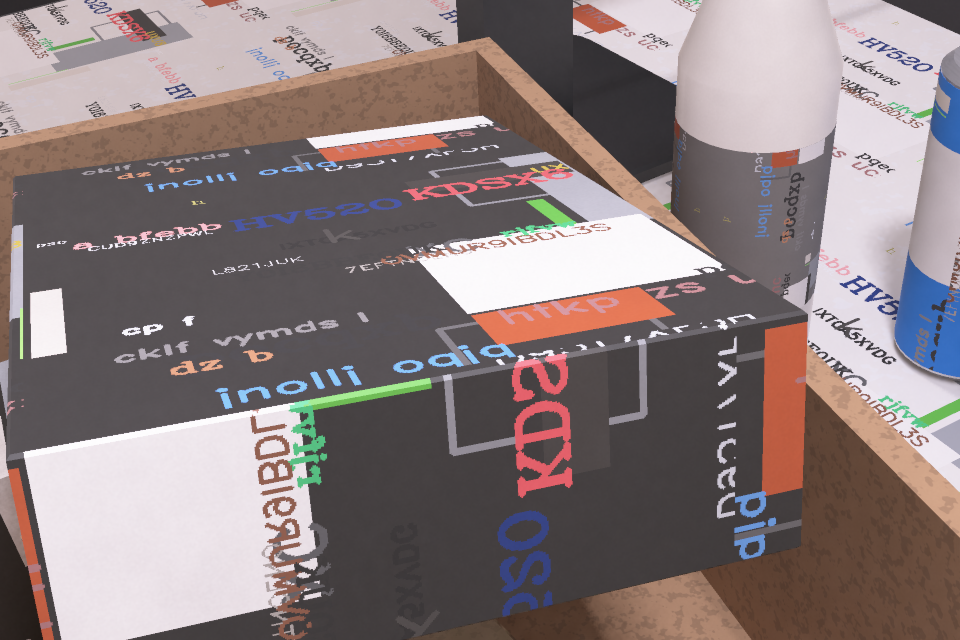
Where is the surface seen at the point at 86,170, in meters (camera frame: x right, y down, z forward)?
(-0.126, -0.048, 0.427)

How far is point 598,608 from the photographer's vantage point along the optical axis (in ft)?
1.50

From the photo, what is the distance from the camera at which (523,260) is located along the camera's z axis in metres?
0.32

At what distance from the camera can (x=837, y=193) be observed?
683 millimetres

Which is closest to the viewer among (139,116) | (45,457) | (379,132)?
(45,457)

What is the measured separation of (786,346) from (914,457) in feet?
0.28

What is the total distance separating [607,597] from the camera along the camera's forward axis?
1.516 feet

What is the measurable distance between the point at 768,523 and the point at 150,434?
13.5 cm

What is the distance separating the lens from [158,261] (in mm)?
335

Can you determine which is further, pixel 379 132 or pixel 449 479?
pixel 379 132

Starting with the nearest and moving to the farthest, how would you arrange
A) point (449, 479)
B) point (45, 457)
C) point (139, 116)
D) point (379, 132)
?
point (45, 457) → point (449, 479) → point (379, 132) → point (139, 116)

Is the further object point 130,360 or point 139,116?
point 139,116

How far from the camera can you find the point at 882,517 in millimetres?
348

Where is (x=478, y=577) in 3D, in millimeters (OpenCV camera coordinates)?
(0, 53, 274)

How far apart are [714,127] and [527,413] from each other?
0.25 metres

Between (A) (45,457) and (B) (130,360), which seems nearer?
(A) (45,457)

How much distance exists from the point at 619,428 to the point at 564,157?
0.23m

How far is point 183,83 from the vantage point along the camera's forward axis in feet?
2.69

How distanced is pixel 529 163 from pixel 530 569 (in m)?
0.16

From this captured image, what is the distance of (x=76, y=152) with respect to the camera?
1.672 ft

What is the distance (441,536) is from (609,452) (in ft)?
0.13

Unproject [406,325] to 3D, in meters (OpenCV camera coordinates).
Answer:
(-0.016, 0.001, 0.283)

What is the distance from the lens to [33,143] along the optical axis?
1.645 feet
